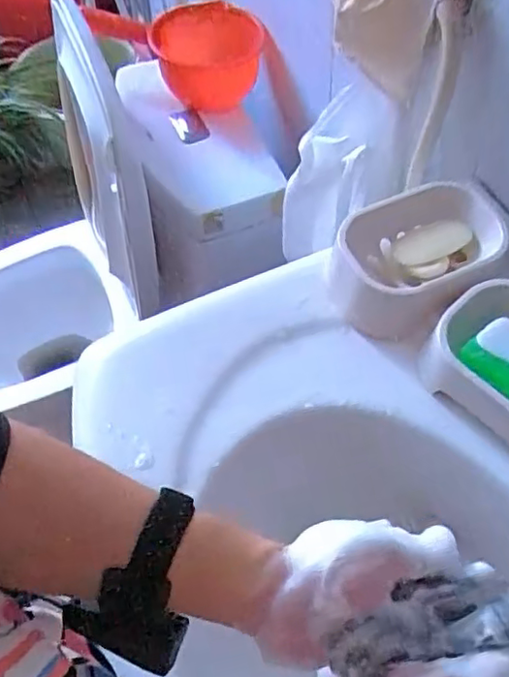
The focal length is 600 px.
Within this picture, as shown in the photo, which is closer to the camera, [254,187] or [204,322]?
[204,322]

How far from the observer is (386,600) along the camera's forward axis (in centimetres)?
32.3

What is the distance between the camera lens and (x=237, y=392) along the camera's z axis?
0.521 meters

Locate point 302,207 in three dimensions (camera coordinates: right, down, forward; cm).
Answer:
(6.1, -15.6, 75.0)

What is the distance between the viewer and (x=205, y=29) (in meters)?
1.080

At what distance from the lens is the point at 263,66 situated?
112.2 cm

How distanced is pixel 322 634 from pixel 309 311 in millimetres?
310

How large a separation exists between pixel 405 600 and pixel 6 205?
177.9 cm

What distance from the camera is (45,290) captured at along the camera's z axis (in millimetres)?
1218

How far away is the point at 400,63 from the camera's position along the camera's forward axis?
58.0 centimetres

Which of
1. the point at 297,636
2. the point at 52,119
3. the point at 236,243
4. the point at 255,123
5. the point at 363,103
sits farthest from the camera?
the point at 52,119

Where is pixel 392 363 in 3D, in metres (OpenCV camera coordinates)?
(0.124, 0.024, 0.529)

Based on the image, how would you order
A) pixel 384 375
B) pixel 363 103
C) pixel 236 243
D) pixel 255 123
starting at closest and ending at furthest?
pixel 384 375
pixel 363 103
pixel 236 243
pixel 255 123

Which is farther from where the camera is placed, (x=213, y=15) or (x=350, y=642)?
(x=213, y=15)

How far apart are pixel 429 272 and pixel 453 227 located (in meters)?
0.054

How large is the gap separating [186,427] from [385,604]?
235 millimetres

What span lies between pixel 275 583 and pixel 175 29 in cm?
100.8

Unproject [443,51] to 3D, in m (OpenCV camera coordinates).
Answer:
(0.165, -0.245, 0.540)

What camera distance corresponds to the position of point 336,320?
0.552m

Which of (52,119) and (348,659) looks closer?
(348,659)

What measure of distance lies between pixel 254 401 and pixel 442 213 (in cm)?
24.9

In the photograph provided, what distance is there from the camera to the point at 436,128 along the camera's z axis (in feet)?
1.898

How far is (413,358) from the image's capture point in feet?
1.727
